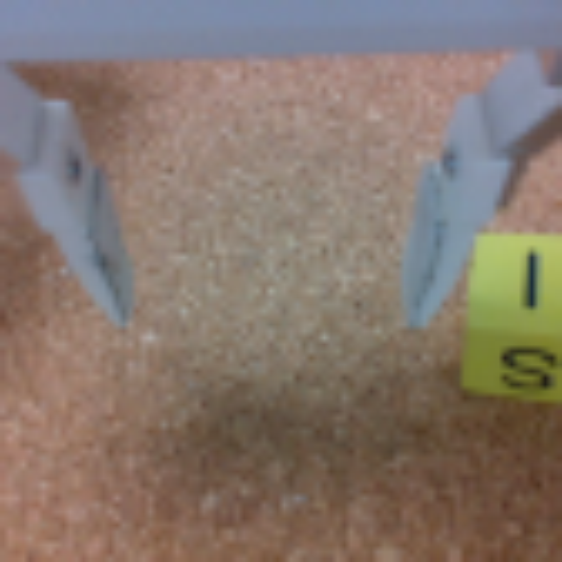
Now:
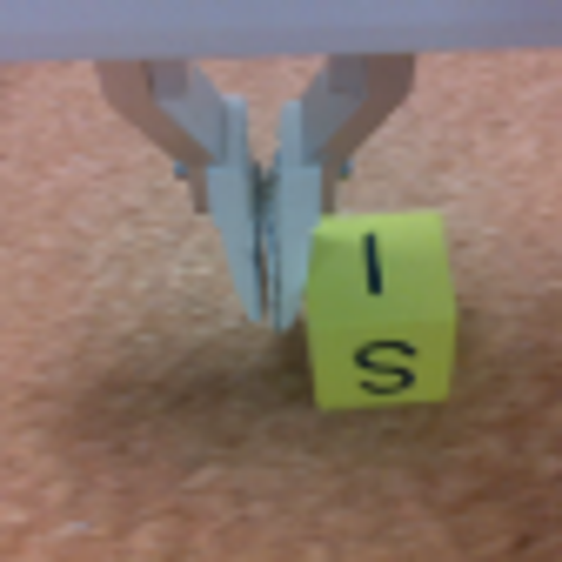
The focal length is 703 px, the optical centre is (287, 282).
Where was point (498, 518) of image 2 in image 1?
out of view
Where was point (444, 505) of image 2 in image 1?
out of view
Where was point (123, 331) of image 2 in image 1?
[307, 332]
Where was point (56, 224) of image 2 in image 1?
[230, 232]
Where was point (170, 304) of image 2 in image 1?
[343, 307]
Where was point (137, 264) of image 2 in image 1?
[307, 270]
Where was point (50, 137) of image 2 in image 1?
[207, 146]
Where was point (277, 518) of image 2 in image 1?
[465, 495]
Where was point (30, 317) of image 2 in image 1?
[224, 319]
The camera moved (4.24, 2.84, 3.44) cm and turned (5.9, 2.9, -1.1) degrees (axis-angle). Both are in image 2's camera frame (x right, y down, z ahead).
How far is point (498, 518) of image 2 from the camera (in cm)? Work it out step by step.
Match in image 1: out of view, so can't triangulate
Depth by eye ≈ 16.2 cm
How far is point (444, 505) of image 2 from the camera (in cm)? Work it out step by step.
Match in image 1: out of view, so can't triangulate
Depth by eye ≈ 16.6 cm
